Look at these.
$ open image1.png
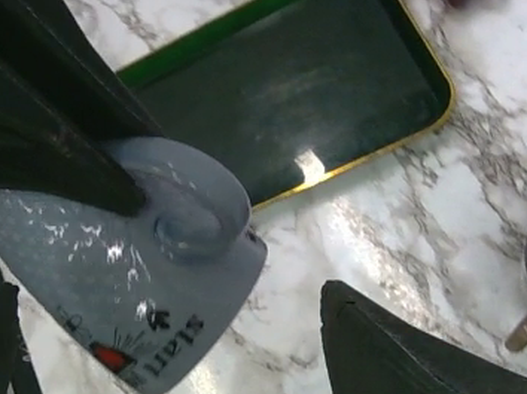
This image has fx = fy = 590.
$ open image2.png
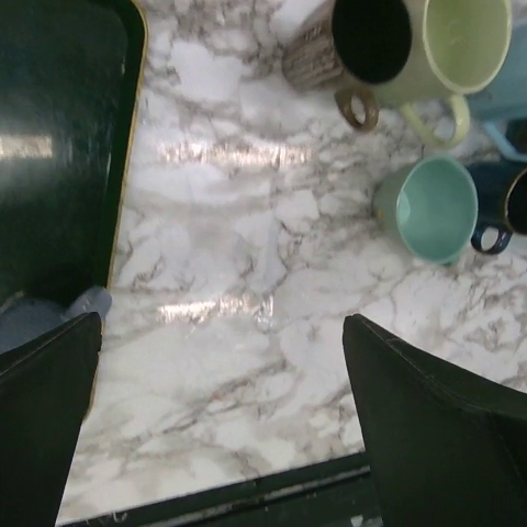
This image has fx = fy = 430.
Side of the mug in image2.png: right.
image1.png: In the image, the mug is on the left.
